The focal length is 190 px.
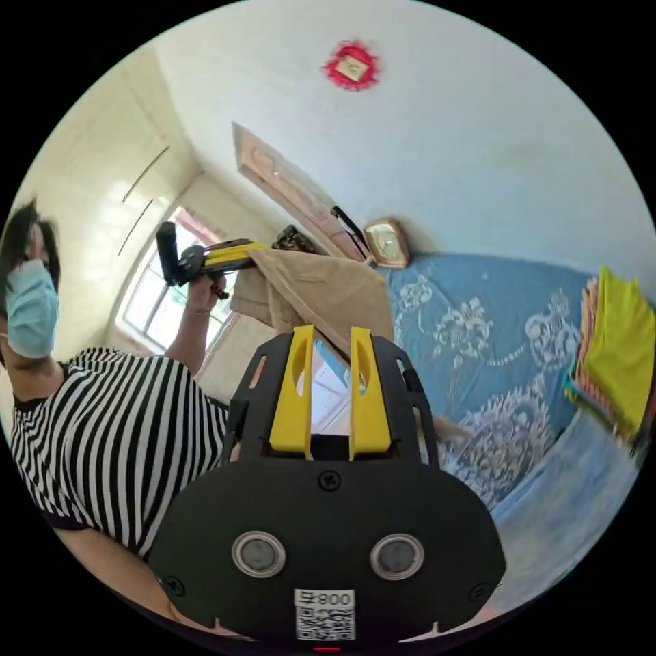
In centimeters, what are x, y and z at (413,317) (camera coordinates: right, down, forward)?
(42.6, -8.5, 94.4)

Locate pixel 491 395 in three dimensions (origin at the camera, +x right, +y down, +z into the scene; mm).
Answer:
(526, 203, 478)

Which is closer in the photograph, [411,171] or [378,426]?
[378,426]

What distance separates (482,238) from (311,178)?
4.105ft

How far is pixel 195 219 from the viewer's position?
2.369 m

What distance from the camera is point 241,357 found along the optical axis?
11.302ft

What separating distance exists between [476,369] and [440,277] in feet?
1.871

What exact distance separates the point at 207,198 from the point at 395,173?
3228 millimetres

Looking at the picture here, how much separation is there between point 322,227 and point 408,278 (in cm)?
149.0

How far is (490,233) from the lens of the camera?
0.629 m

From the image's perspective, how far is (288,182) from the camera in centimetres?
154.5

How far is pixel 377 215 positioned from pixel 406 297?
0.623 meters

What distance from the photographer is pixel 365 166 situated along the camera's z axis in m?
0.801

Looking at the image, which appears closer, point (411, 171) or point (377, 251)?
point (411, 171)

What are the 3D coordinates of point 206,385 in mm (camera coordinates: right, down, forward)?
(-2524, 1044, 3306)

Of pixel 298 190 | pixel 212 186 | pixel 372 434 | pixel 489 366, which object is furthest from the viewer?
pixel 212 186

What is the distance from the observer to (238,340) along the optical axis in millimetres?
3347

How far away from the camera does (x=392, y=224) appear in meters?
1.058

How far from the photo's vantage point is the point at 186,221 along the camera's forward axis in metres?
2.321

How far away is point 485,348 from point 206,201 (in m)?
3.906

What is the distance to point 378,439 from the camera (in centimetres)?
6.1

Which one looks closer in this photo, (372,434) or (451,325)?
(372,434)

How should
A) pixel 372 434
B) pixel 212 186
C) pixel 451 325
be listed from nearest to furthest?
pixel 372 434, pixel 451 325, pixel 212 186
